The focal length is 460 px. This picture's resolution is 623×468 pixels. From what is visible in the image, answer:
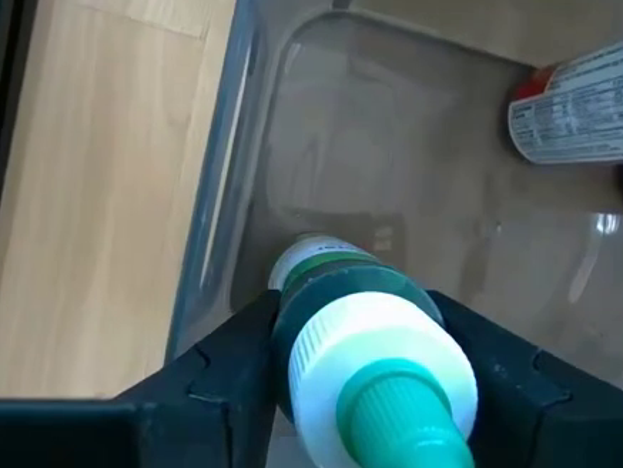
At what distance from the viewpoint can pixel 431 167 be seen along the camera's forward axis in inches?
6.23

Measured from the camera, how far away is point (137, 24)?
13.8cm

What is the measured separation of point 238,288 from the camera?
0.500 ft

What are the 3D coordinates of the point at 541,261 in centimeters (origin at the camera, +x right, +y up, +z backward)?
(8.4, -1.0, -16.9)

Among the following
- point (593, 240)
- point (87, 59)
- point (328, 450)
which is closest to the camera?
point (328, 450)

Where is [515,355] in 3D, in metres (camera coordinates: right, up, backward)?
(0.032, -0.019, -0.072)

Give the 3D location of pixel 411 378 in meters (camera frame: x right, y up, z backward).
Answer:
(0.013, -0.019, -0.062)

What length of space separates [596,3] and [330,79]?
9.9 cm

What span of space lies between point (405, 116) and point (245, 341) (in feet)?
0.346

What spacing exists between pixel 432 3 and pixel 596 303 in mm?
125

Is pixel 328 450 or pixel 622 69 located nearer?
pixel 328 450

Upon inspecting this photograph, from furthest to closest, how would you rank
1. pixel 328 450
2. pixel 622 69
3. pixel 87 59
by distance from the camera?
pixel 87 59
pixel 622 69
pixel 328 450

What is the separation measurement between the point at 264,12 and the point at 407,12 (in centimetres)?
4.7

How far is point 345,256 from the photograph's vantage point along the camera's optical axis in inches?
4.18

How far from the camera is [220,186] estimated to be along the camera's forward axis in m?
0.148

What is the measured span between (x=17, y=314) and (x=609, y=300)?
0.208m

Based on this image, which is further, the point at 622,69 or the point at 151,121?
the point at 151,121

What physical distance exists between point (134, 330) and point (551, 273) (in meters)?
0.148

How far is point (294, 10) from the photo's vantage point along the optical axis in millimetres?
144

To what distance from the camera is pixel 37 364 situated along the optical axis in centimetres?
14.5

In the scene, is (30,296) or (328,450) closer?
(328,450)

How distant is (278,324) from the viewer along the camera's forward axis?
0.081m

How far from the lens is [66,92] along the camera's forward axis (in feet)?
0.449
